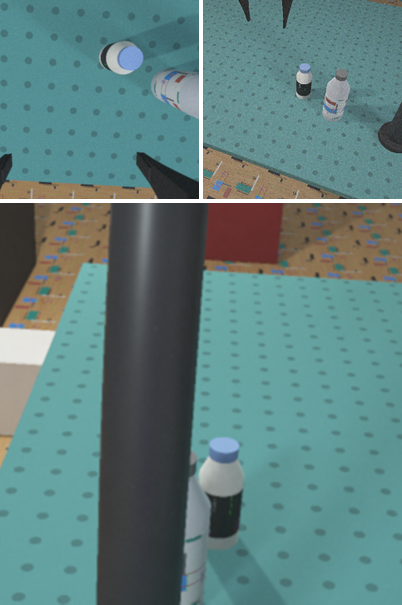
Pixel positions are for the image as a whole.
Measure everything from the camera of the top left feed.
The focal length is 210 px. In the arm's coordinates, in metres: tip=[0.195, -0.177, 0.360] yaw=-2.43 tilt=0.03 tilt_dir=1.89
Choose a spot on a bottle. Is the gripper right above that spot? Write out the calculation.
Bottle: pixel (121, 57)
Where the gripper would land: (69, 89)
Error right in the picture ≈ 0.065 m
Error up in the picture ≈ 0.059 m
Picture right, in the arm's axes = (cos(yaw), sin(yaw)) = (cos(-2.43), sin(-2.43)) = (-0.757, -0.653)
Picture up, in the arm's axes = (-sin(yaw), cos(yaw)) = (0.653, -0.757)
Move = error right × picture right + error up × picture up = 0.065 × (-0.757, -0.653) + 0.059 × (0.653, -0.757) = (-0.011, -0.087) m
Target = tip + move = (0.195, -0.177) + (-0.011, -0.087) = (0.184, -0.264) m
Distance to move = √((-0.011)² + (-0.087)²) = 0.088 m
Lined up (within 0.02 m)? 0.088 ≥ 0.02, so no
